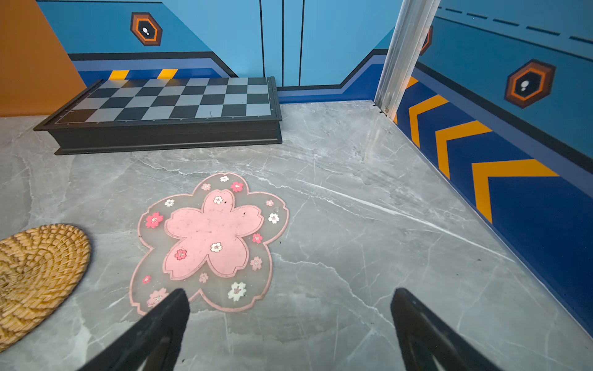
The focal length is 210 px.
Prompt: what is distance between the point at column 412, row 156 and the point at column 389, row 55
(Unit: m)
Response: 0.229 m

Prompt: Looking at this photo, is the point at column 518, row 46 farther from the camera than the point at column 134, row 322? Yes or no?
Response: yes

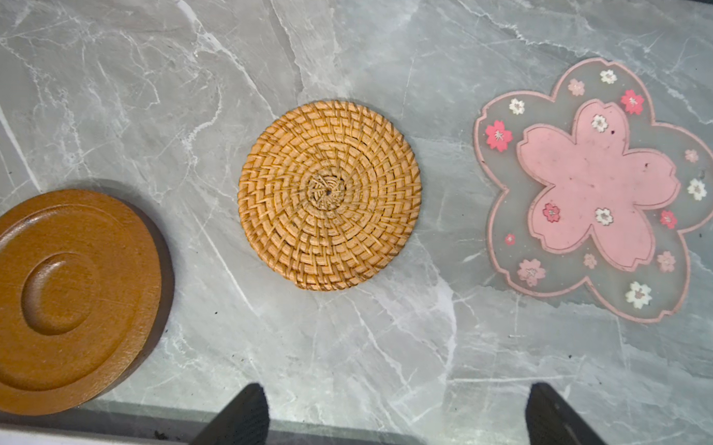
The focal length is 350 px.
Prompt: what is distance between the point at column 414, row 366 and the point at column 464, row 243
(Unit: m)
Response: 0.071 m

Prompt: Looking at this photo, is the point at column 38, row 46 farther from the camera than the point at column 187, row 434? Yes or no?
Response: yes

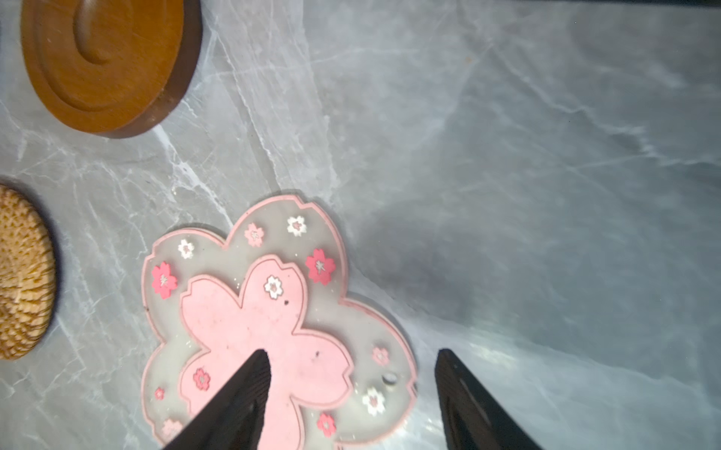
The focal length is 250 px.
Prompt: what is distance between the point at column 351, row 216 and the point at column 365, row 353
(Unit: m)
Response: 0.062 m

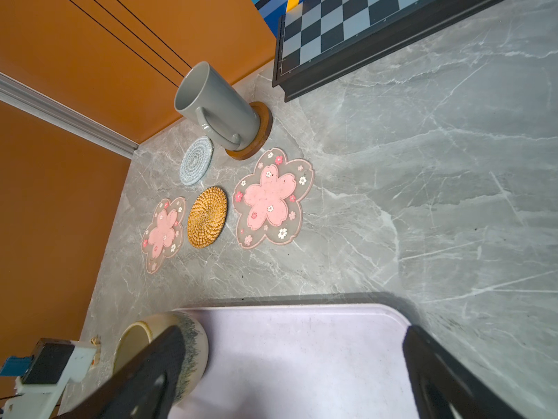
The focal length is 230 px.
Prompt: what is distance between the point at column 297, row 208 and the point at column 126, row 338
(Unit: m)
Response: 0.260 m

